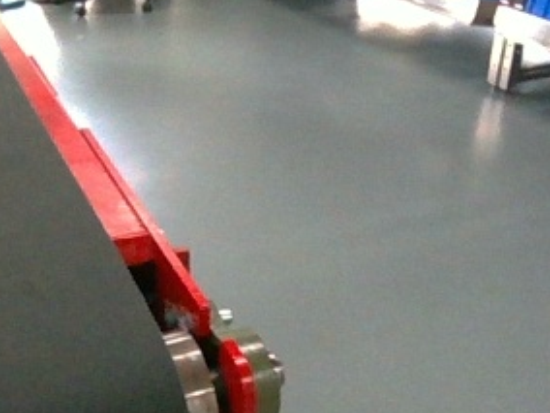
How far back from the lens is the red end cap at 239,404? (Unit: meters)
Close to 0.460 m.
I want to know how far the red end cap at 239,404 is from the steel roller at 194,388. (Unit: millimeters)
Just about 28 mm.
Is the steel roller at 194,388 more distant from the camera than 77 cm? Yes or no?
no
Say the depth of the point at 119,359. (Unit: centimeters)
Depth: 45.6 cm.
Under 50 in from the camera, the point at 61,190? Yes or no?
yes
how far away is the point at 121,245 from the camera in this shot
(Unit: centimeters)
57.4 cm, roughly.
